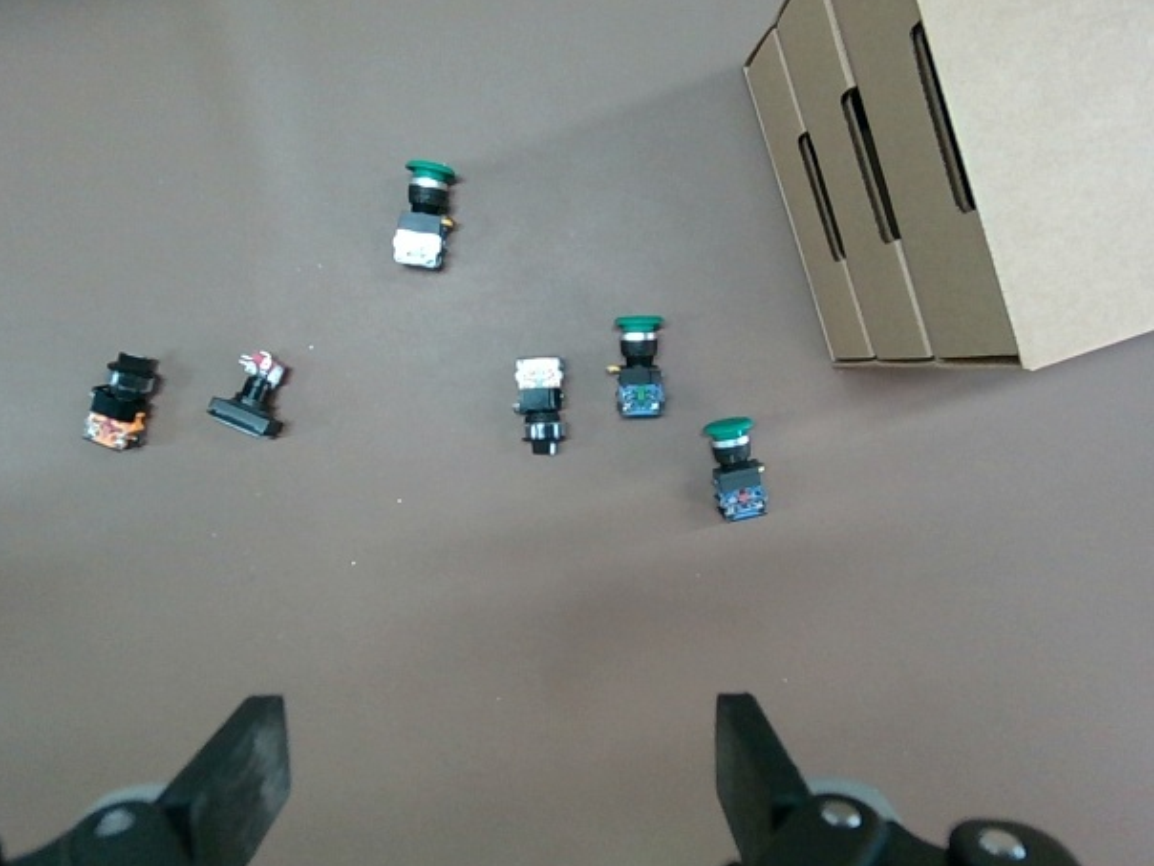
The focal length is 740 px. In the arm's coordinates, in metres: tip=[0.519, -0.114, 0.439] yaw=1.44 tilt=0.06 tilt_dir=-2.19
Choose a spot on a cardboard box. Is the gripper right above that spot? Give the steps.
Cardboard box: at (960, 136)
Spot straight below the gripper: (558, 474)
Error right in the picture ≈ 0.192 m
Error up in the picture ≈ 0.184 m
Picture right, in the arm's axes = (cos(yaw), sin(yaw)) = (cos(1.44), sin(1.44)) = (0.130, 0.991)
Picture up, in the arm's axes = (-sin(yaw), cos(yaw)) = (-0.991, 0.130)
Move = error right × picture right + error up × picture up = 0.192 × (0.130, 0.991) + 0.184 × (-0.991, 0.130) = (-0.157, 0.214) m
Goal = tip + move = (0.519, -0.114) + (-0.157, 0.214) = (0.362, 0.100) m
Distance to move = √((-0.157)² + 0.214²) = 0.265 m
Lined up (within 0.02 m)? 0.265 ≥ 0.02, so no
